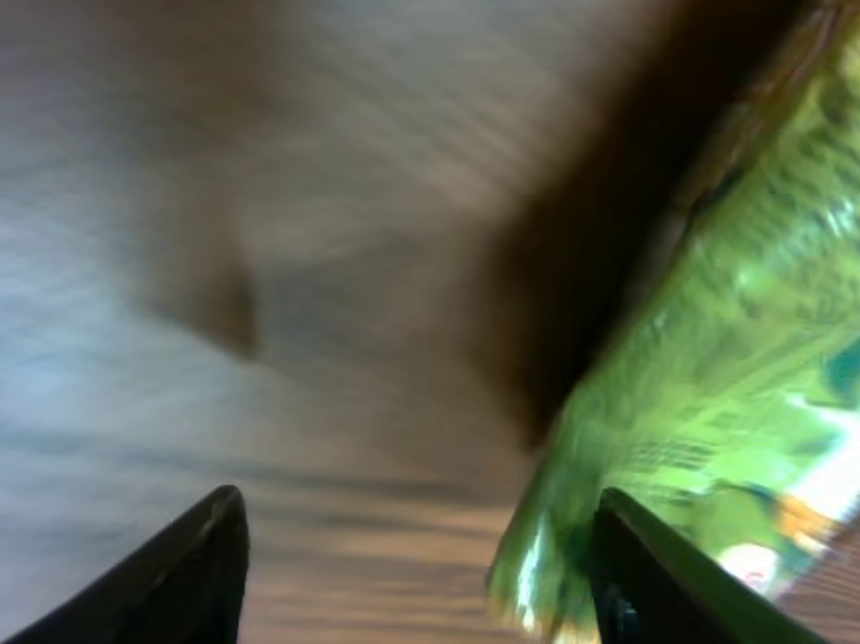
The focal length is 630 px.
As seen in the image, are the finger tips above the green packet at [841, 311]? no
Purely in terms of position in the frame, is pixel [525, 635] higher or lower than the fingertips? lower
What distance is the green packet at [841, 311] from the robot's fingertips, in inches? 3.0 inches
